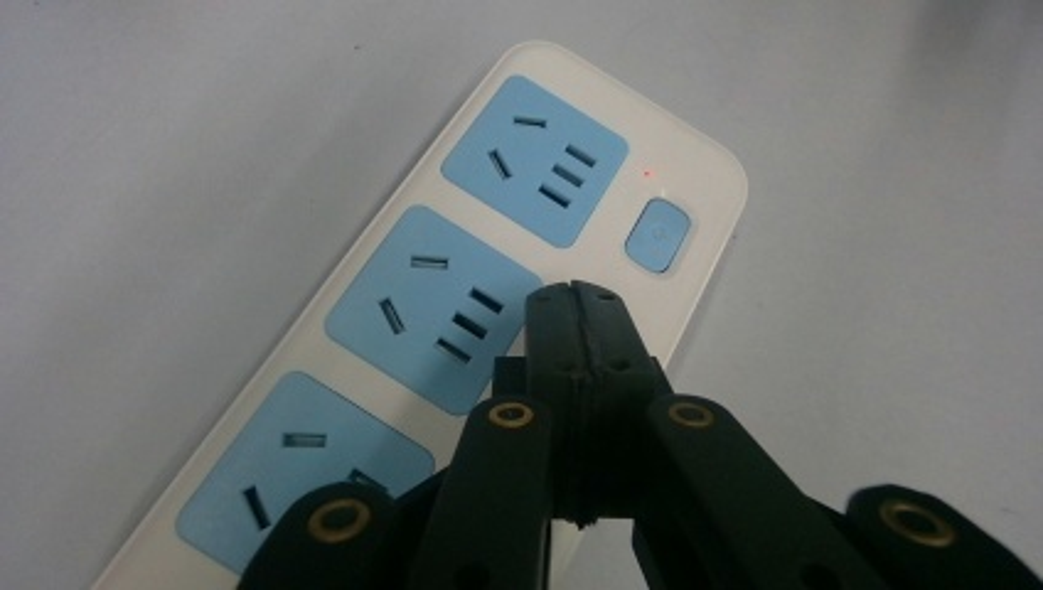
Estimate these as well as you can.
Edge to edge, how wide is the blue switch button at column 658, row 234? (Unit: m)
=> approximately 0.011 meters
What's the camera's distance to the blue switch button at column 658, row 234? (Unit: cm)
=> approximately 12.1 centimeters
